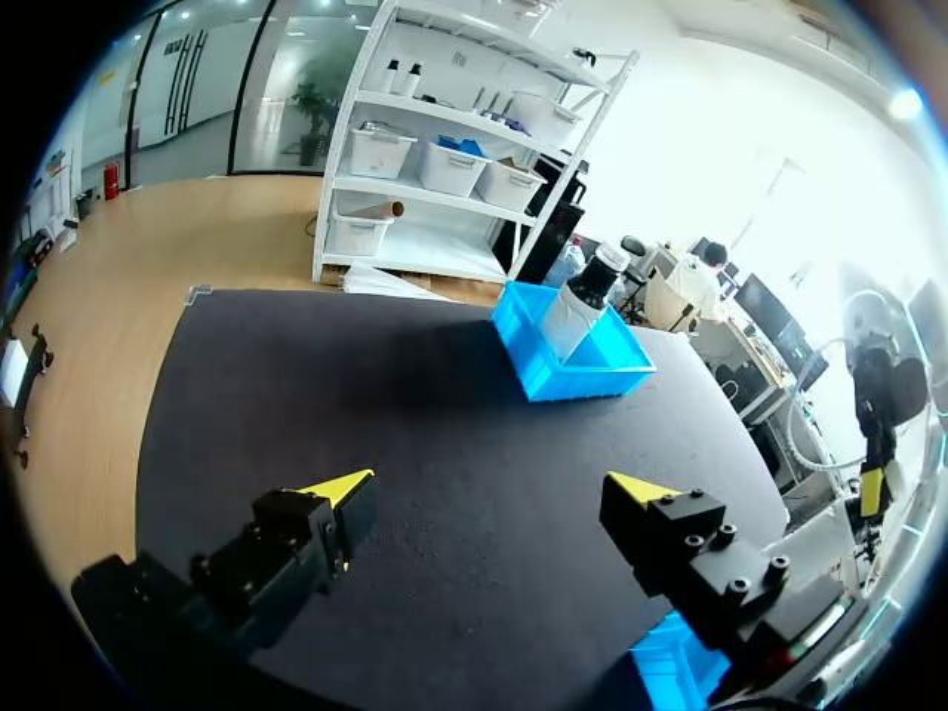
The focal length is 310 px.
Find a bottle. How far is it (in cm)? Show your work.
Pixel: (581, 304)
Endpoints: (564, 284), (602, 313)
Span in the image = sqrt((602 - 564)^2 + (313 - 284)^2) = 48 px
Real span ≈ 5.9 cm
Distance from the camera = focal length * real span / span in the image = 310 * 5.9 / 48 = 38.1 cm
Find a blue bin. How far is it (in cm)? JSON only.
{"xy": [548, 378], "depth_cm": 36.4}
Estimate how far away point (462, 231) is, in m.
1.980
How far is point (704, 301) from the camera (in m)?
1.732
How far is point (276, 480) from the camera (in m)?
0.210
